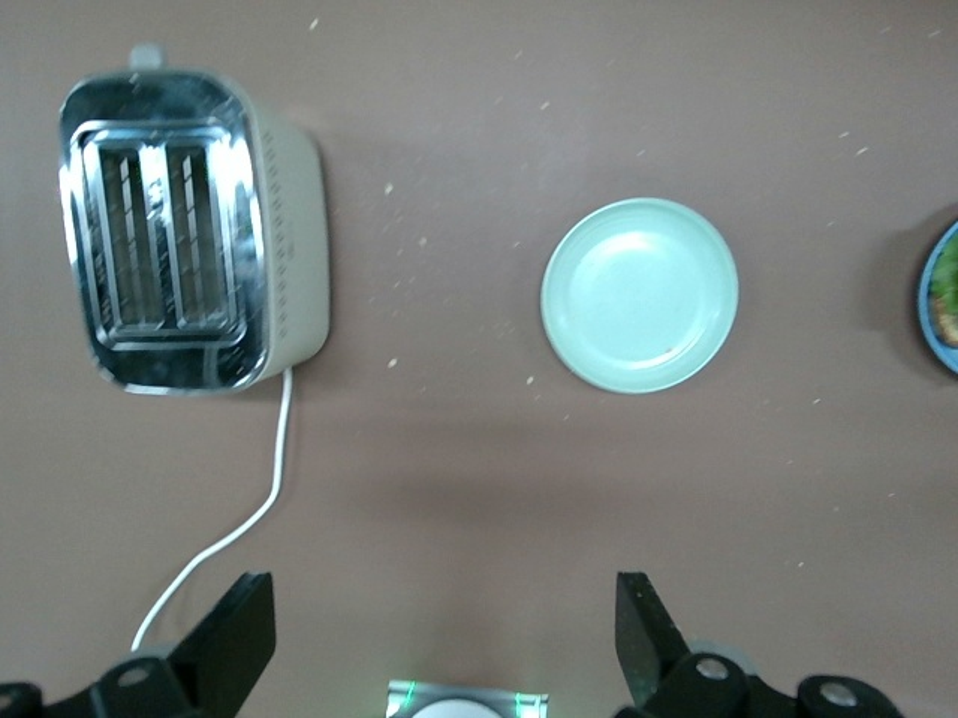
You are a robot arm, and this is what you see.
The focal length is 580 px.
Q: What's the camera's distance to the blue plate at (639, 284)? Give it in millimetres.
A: That's 605mm.
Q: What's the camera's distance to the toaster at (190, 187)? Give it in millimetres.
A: That's 454mm.
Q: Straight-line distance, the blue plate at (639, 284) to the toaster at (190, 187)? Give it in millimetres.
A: Roughly 425mm in a straight line.
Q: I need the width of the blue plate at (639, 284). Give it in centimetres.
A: My estimate is 19.8cm.
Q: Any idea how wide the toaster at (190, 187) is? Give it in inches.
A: About 8.6in across.
